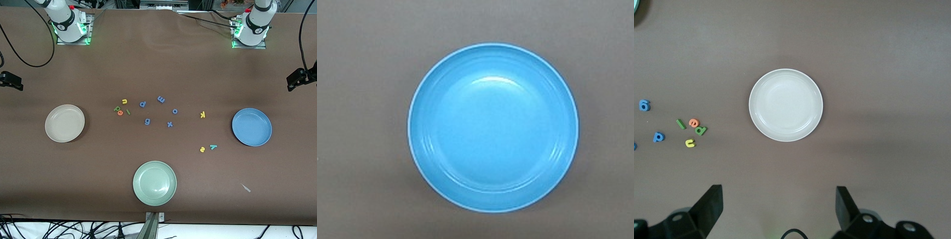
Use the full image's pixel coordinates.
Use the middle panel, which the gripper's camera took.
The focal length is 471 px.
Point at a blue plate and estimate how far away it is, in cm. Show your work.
Location: (493, 129)
Edges: (407, 128), (578, 128)
Size in the image = 578 − 407 = 171 px
True size ≈ 19.9 cm
Depth = focal length × true size ÷ size in the image = 471 × 19.9 ÷ 171 = 54.8 cm
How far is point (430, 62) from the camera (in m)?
0.563
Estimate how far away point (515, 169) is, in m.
0.563
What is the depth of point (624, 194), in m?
0.569
